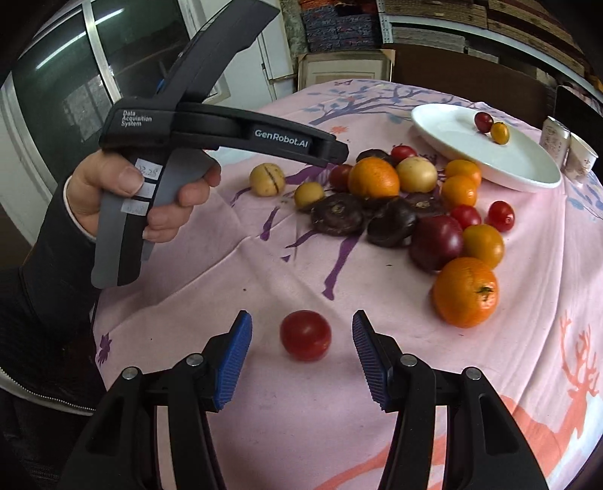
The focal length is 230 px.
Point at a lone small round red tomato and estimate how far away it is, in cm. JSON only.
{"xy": [305, 335], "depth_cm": 12.1}
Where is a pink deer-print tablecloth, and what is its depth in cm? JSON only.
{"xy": [263, 271], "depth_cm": 18.1}
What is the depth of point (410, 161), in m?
0.19
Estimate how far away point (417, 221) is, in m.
0.15
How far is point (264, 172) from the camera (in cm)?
22.7
